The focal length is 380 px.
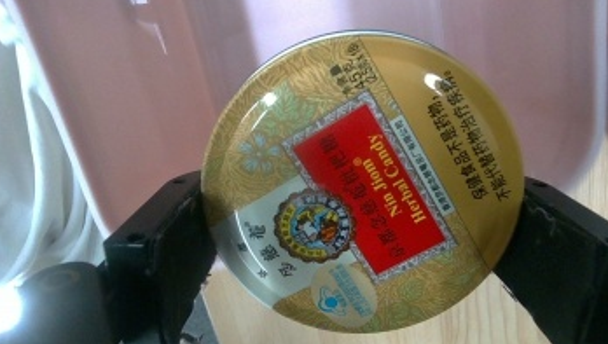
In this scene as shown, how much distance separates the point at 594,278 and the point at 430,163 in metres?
0.04

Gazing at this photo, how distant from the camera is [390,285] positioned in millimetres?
86

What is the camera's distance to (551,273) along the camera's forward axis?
7.5 cm

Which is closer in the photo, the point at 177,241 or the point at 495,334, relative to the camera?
the point at 177,241

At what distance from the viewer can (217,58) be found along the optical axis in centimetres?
23.0

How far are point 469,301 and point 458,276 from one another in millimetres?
219

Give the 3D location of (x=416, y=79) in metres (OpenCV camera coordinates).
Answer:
(0.022, -0.018, 0.074)

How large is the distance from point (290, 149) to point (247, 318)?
0.24 meters

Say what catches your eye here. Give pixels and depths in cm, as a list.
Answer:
- round gold tin (362, 180): 8.0 cm

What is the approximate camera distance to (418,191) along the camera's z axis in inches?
3.13

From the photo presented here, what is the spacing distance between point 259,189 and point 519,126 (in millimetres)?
209

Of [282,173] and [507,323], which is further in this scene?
[507,323]

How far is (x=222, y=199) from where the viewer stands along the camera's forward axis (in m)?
0.09

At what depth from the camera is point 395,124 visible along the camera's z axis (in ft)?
0.25

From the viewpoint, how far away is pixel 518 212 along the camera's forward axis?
0.08m

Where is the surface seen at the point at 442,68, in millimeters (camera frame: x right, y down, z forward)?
(27, -20, 73)

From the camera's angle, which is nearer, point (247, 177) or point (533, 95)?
point (247, 177)

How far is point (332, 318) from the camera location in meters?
0.09
